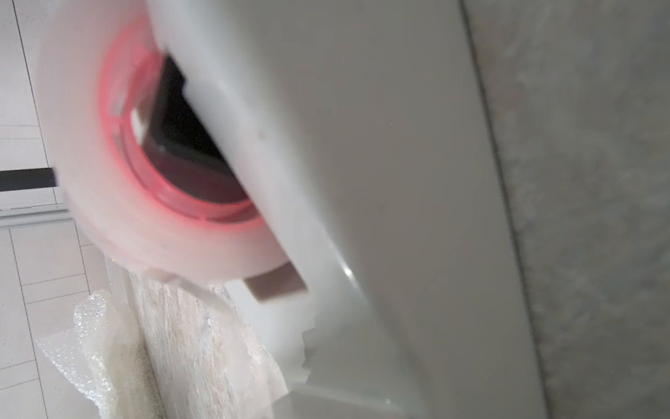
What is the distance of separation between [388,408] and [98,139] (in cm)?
6.0

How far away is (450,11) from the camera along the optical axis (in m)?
0.070

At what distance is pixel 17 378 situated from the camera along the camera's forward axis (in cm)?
68.0

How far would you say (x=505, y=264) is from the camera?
6.6cm

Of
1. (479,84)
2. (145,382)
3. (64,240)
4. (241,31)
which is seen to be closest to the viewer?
(241,31)

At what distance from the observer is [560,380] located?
2.57 inches

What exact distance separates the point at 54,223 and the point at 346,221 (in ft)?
3.191

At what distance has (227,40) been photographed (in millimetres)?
51

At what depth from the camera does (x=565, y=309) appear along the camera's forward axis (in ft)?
0.210

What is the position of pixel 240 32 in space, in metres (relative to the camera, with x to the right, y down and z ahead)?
(-0.013, -0.022, 0.051)

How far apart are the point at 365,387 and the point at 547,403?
3.3 cm

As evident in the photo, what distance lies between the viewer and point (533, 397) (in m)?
0.064

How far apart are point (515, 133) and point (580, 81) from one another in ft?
0.036

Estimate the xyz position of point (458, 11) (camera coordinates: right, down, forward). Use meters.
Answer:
(0.021, -0.032, 0.071)

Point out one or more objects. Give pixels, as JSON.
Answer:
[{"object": "grey tape dispenser", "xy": [359, 190]}]

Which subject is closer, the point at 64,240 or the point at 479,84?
the point at 479,84

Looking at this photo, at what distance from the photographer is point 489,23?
0.069m
